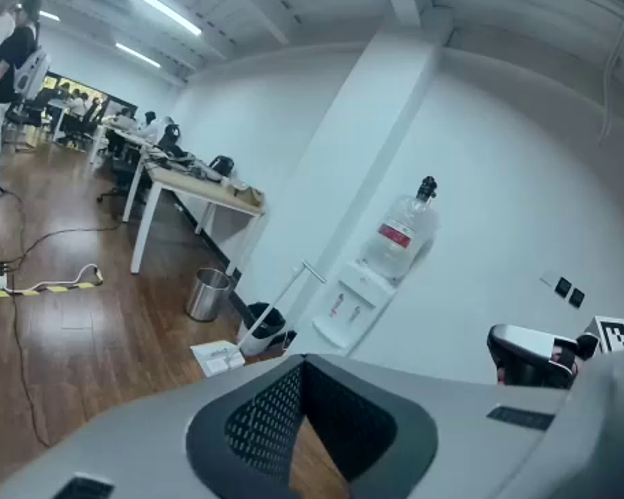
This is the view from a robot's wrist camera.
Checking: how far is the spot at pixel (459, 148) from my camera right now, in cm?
109.4 cm
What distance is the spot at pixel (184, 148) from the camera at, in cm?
320.8 cm
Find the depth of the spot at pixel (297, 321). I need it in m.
1.527 m
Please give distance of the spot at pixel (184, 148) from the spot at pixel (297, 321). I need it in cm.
372.2 cm
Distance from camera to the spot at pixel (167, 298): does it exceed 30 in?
yes
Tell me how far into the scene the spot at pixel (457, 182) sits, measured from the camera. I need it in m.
1.094 m
